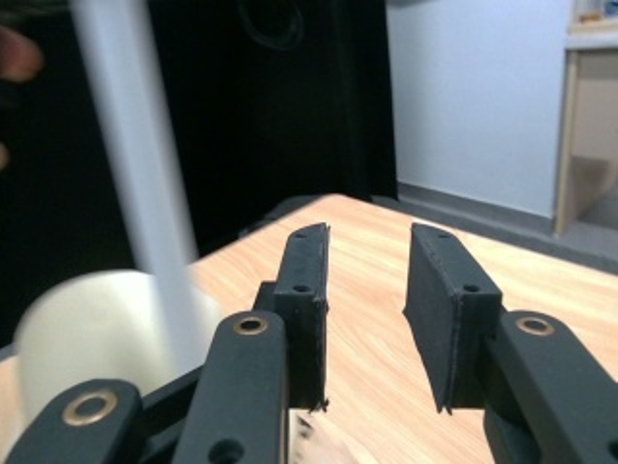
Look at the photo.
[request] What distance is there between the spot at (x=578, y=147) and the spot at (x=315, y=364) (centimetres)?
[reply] 158.9 centimetres
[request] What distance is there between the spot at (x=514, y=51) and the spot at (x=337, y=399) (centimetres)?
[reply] 140.0 centimetres
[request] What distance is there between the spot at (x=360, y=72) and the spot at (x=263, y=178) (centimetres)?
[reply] 55.1 centimetres
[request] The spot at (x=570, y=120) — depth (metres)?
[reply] 1.327 metres
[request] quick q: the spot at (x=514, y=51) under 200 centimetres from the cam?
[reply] yes
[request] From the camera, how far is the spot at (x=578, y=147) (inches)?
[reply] 53.1 inches
